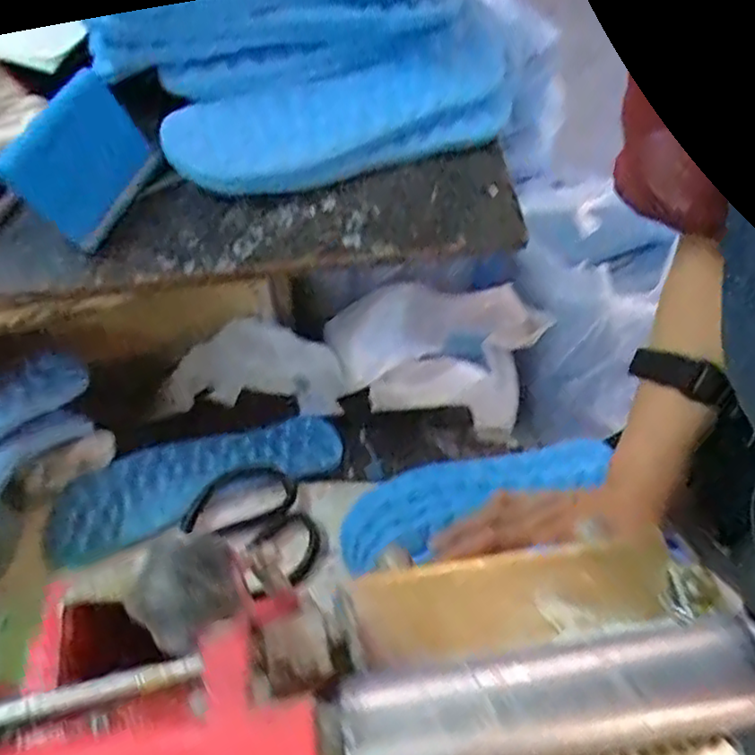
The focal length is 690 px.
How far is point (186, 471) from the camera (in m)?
0.57
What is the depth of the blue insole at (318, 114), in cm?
52.1
